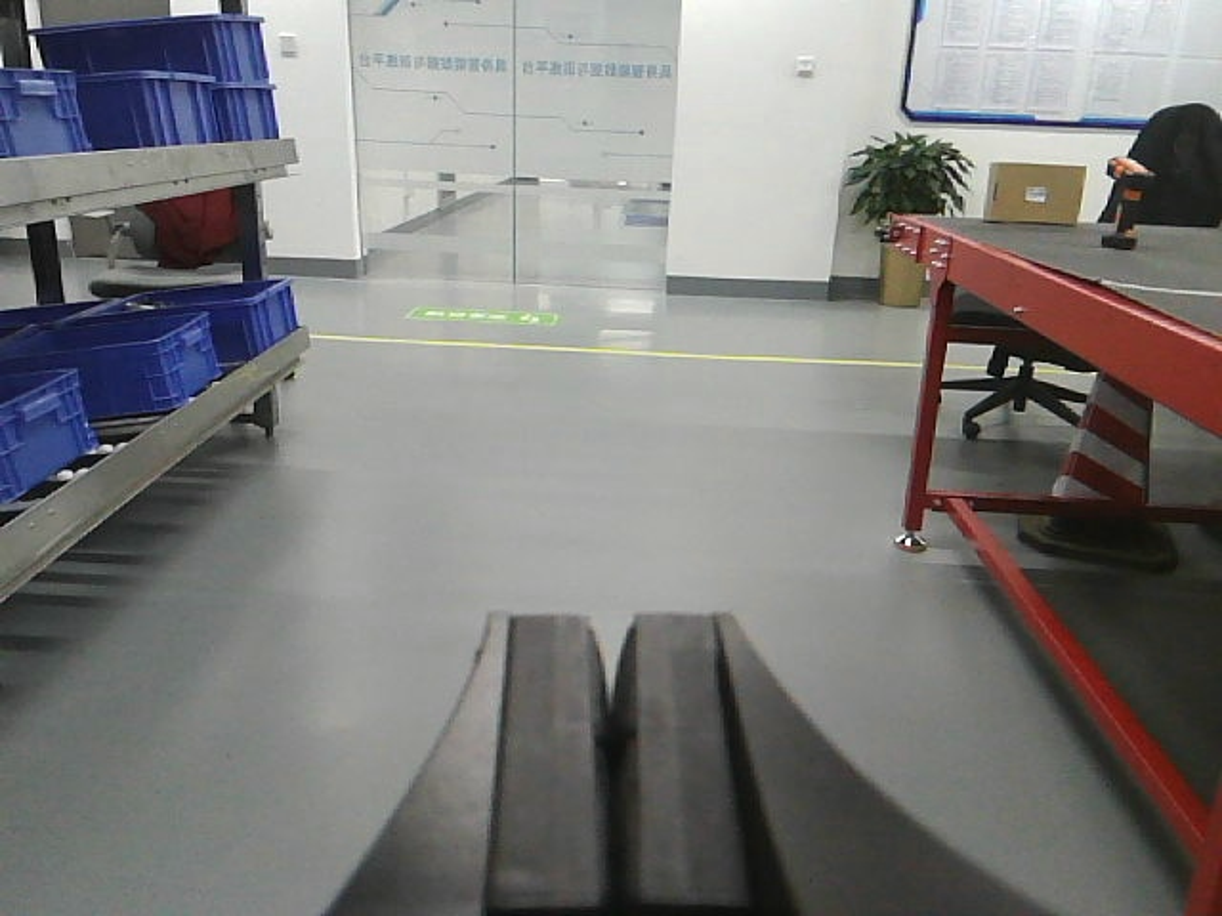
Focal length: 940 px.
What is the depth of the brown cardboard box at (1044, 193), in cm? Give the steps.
Physical size ≈ 23.2 cm
Endpoints: (987, 190), (1080, 196)
Size in the image = sqrt((1080 - 987)^2 + (196 - 190)^2) = 93 px
Depth = focal length * physical size / size in the image = 940 * 23.2 / 93 = 234.5 cm
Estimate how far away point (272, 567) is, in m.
2.126
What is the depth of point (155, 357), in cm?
204.7
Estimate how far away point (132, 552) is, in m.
2.180
